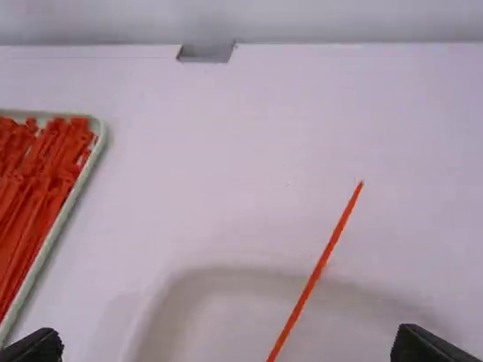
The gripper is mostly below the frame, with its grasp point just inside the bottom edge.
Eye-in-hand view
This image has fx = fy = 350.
Quick one: in the hand's frame, is the white bowl near x=155, y=357 up or down from the tool line, and how far? (Unit: millimetres) Answer in a sentence. In the tool frame, the up-or-down offset from the tool line to the white bowl near x=155, y=357 is 106 millimeters down.
How far forward of the tool tip is the white bowl near x=155, y=357, along the tool axis? (Unit: millimetres) Answer in a sentence. In the pointing direction, the distance still to close between the jaws and the white bowl near x=155, y=357 is 92 millimeters.
Please say whether the white bowl near x=155, y=357 lies to the right of the robot's hand. No
